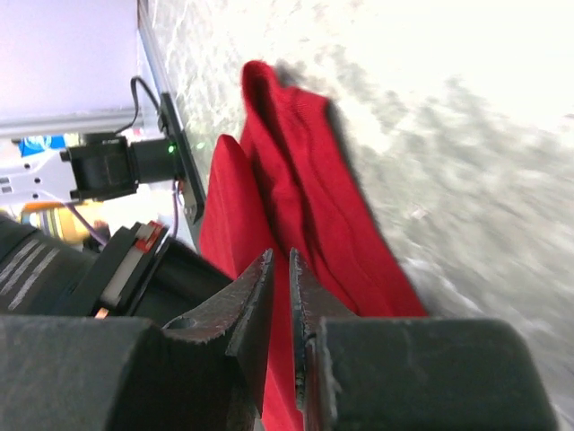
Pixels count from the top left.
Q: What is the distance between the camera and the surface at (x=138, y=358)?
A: 1.6 inches.
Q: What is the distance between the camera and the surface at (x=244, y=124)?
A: 10.9 inches.
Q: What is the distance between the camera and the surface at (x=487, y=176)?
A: 4.8 inches.
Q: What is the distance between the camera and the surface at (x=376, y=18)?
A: 6.0 inches.
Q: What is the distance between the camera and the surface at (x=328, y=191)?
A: 7.7 inches.
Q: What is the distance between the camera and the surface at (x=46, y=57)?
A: 24.5 inches.
